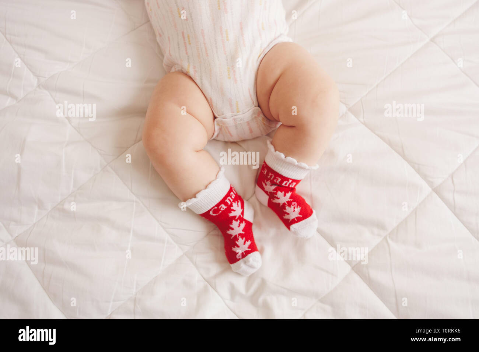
The z-distance from the camera to the red sock at (229, 222) is 569 mm.
The distance from the camera to the spot at (436, 285) comes out to 547 mm.
Between the red sock at (229, 222) and the spot at (398, 210), the distance is 200 mm.
The spot at (348, 46) appears at a camera distance of 630 mm.
